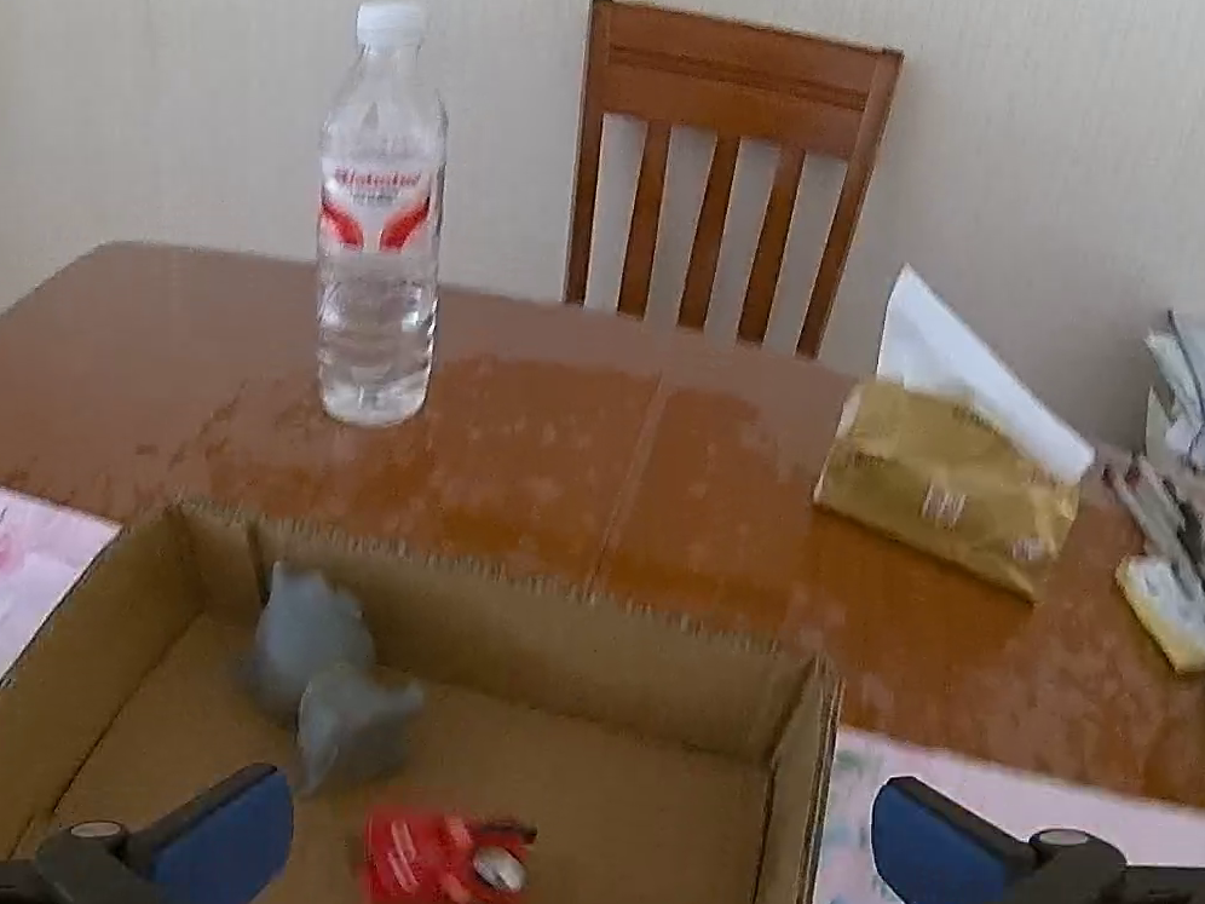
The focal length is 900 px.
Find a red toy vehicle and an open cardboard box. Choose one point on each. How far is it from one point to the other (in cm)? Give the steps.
Red toy vehicle: at (448, 861), depth ≈ 23.8 cm
Open cardboard box: at (799, 830), depth ≈ 24.7 cm
Difference in the image plane ≈ 9.9 cm
Depth difference = 24.7 - 23.8 = 0.9 cm
Total distance = √(difference in the image plane² + depth difference²) = √(9.9² + 0.9²) = 9.9 cm
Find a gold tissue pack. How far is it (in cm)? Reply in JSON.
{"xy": [950, 485], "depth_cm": 41.3}
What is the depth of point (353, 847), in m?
0.28
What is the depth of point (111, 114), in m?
1.20
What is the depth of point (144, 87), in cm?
116.3
